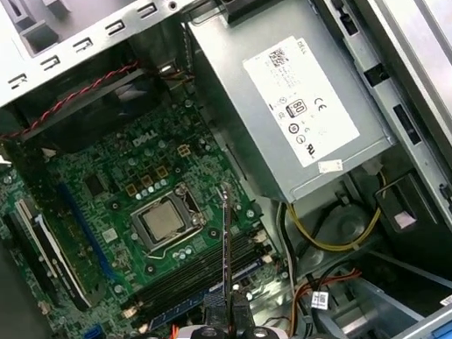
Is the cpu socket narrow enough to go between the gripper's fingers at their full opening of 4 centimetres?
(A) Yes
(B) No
(B)

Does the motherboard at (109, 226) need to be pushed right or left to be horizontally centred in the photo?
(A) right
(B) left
(A)

